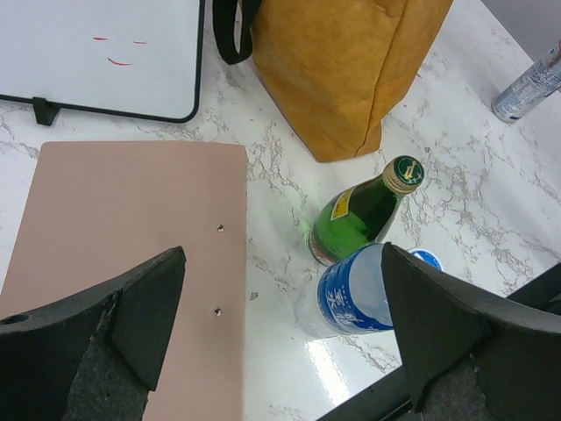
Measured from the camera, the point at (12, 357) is 6.3 cm away.
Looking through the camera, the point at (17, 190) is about 37.1 cm away.
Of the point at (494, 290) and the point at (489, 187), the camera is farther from the point at (489, 187).
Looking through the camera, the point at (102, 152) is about 39.6 cm away.
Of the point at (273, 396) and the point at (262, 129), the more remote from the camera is the point at (262, 129).
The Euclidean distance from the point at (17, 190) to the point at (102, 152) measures 9.6 cm.
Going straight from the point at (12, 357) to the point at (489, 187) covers 57.8 cm.
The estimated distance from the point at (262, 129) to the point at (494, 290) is 37.4 cm.
